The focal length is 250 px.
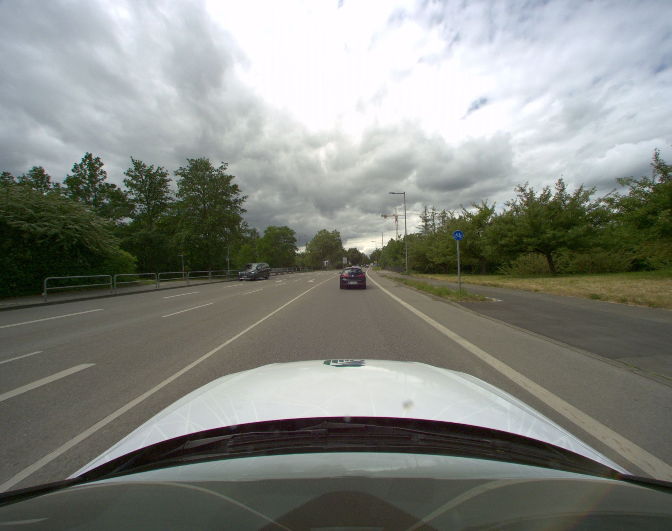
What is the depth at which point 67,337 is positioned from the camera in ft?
17.8

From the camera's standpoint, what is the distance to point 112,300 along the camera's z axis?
11.4 m

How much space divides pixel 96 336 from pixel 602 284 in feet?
54.4

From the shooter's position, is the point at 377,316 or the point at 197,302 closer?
the point at 377,316

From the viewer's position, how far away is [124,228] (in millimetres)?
33323

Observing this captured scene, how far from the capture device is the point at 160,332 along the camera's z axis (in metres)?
5.79

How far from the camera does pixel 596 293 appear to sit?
878 centimetres

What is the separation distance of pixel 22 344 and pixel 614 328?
1205 centimetres

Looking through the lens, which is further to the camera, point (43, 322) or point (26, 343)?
point (43, 322)

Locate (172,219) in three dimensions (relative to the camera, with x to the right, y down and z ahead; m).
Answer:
(-21.12, -5.50, 31.55)

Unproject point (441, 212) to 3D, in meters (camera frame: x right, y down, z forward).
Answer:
(24.14, -11.98, 59.96)

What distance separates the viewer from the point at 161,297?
12208 mm

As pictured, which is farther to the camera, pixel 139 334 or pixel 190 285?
pixel 190 285

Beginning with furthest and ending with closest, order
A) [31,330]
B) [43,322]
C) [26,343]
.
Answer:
[43,322]
[31,330]
[26,343]

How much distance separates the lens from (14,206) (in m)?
12.5

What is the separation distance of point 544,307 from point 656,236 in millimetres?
6999

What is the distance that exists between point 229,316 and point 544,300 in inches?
414

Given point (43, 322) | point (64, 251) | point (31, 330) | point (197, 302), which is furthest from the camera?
point (64, 251)

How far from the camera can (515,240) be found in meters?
15.3

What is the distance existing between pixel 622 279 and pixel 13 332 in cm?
2029

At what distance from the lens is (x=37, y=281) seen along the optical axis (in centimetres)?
1392

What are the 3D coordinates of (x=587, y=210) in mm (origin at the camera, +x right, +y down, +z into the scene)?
(13662, -2920, 13937)

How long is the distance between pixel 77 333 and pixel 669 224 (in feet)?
63.0
